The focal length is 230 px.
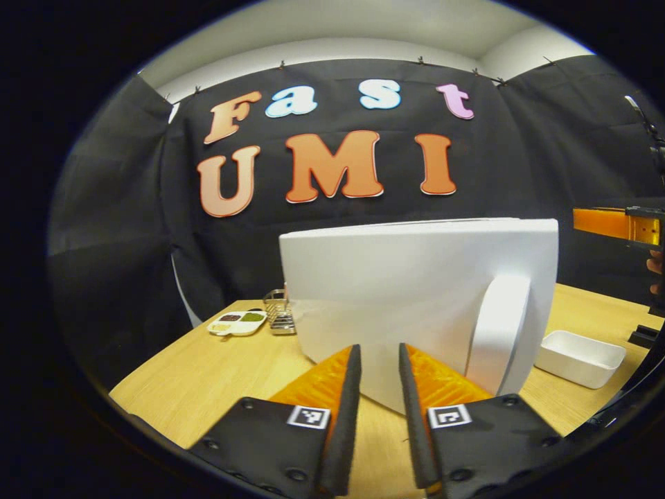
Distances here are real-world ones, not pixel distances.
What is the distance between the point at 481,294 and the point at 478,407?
7.9cm

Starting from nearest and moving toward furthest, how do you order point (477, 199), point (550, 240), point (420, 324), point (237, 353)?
point (550, 240) → point (420, 324) → point (237, 353) → point (477, 199)

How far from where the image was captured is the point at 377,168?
792 millimetres

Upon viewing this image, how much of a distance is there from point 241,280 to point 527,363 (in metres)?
0.977

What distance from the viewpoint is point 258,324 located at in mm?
571

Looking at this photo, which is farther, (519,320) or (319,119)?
(319,119)

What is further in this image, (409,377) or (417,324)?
(417,324)

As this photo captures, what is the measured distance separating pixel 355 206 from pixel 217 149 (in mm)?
710

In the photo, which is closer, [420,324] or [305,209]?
[420,324]

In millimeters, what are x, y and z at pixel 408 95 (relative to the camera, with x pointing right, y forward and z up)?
(307, 758, 831)

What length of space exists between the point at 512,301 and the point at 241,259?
93.9 centimetres

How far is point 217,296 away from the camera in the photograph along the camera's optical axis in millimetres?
988

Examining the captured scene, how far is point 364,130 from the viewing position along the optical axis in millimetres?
787

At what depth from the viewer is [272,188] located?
838mm

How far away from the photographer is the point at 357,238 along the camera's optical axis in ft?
0.646

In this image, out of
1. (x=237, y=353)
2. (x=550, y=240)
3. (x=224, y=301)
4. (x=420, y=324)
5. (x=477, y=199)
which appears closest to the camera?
(x=550, y=240)

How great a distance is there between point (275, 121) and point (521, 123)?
1.214 metres

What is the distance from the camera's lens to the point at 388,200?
79.6 centimetres

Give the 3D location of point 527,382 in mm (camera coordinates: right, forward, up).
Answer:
(258, 162, -217)

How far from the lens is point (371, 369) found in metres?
0.212

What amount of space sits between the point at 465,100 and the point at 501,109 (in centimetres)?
21.1

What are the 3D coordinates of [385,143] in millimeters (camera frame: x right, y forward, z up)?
(194, 781, 489)

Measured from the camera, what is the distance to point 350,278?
0.213 metres
